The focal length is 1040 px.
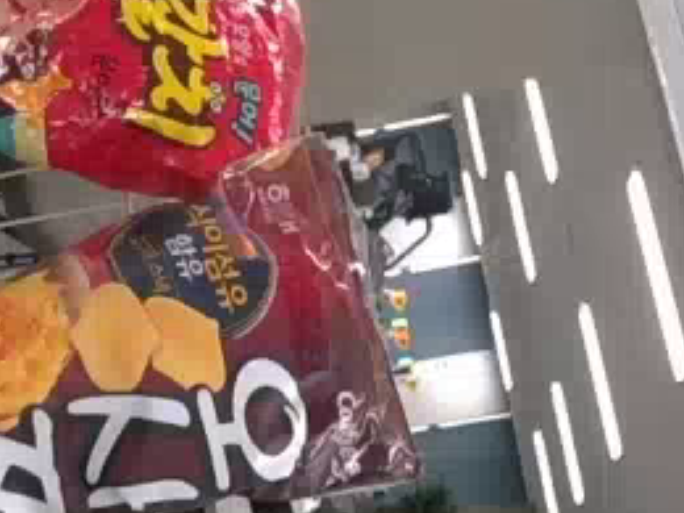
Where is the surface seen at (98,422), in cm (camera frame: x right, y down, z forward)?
(-8.8, 6.0, 36.6)

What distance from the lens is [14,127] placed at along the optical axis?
416 millimetres

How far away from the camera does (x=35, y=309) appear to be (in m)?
0.366

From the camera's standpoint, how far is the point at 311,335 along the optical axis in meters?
0.422

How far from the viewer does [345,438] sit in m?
0.422

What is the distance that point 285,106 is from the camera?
0.493m

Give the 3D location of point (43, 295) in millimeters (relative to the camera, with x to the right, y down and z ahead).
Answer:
(-109, 14, 370)

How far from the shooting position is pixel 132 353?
0.377 m

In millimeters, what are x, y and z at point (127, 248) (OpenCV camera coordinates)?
(-83, -3, 398)

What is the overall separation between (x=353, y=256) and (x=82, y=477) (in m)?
0.155

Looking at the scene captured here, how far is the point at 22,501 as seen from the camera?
1.163 ft

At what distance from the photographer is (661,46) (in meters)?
0.466

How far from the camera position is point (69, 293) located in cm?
37.5

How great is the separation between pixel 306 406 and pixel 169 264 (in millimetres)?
79
